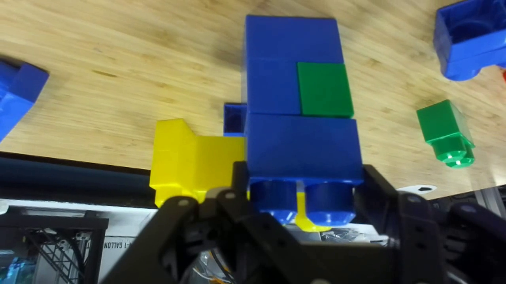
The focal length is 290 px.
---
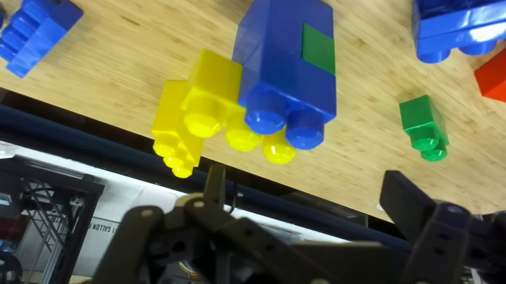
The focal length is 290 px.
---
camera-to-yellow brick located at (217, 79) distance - 19.2 centimeters.
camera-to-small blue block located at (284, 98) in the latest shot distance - 18.2 centimeters.
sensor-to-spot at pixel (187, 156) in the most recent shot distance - 37.2 centimeters.
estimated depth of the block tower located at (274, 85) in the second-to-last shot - 17.3 centimeters.
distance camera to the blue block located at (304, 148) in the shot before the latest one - 15.6 centimeters.
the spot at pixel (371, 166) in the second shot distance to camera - 50.4 centimeters.
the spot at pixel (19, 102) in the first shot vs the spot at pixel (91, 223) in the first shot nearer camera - The spot at pixel (19, 102) in the first shot.
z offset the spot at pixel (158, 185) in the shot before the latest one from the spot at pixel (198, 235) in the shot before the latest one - 17.9 centimeters.
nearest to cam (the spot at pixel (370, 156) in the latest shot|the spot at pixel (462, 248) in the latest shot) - The spot at pixel (462, 248) in the latest shot.
